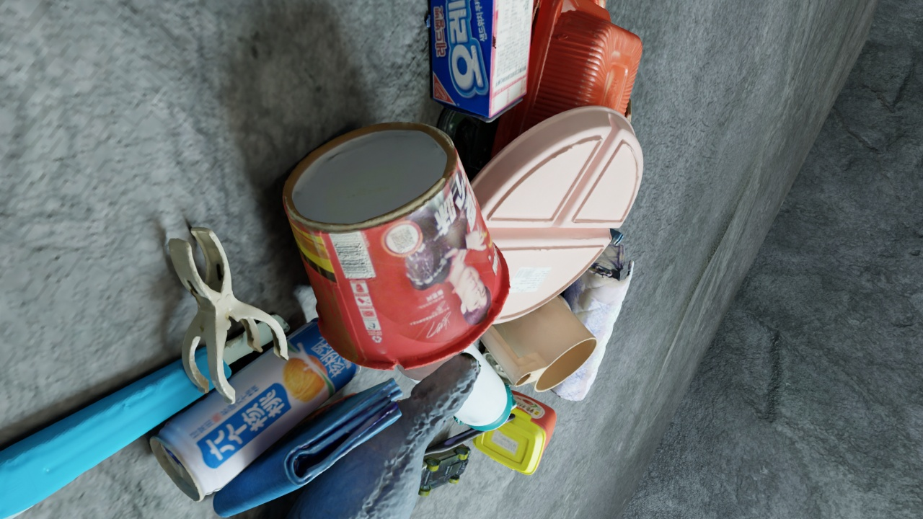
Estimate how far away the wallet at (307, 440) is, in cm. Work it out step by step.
Edges: (217, 514), (398, 386)
Real size across the line of sight ≈ 15.6 cm
Size in the image = √((398 − 217)² + (514 − 386)²) = 222 px
Focal length ≈ 660 px
Distance from the camera = focal length × real size / size in the image = 660 × 15.6 / 222 = 46.4 cm
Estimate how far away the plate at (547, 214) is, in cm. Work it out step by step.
Edges: (622, 115), (495, 322)
Real size across the line of sight ≈ 21.4 cm
Size in the image = √((622 − 495)² + (322 − 115)²) = 243 px
Distance from the camera = focal length × real size / size in the image = 660 × 21.4 / 243 = 58.1 cm
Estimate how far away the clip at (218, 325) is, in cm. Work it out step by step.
Edges: (192, 228), (287, 360)
Real size across the line of sight ≈ 9.7 cm
Size in the image = √((287 − 192)² + (360 − 228)²) = 163 px
Distance from the camera = focal length × real size / size in the image = 660 × 9.7 / 163 = 39.3 cm
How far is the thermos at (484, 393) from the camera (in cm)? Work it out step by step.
Edges: (399, 369), (515, 405)
Real size across the line of sight ≈ 12.3 cm
Size in the image = √((515 − 399)² + (405 − 369)²) = 121 px
Distance from the camera = focal length × real size / size in the image = 660 × 12.3 / 121 = 67.1 cm
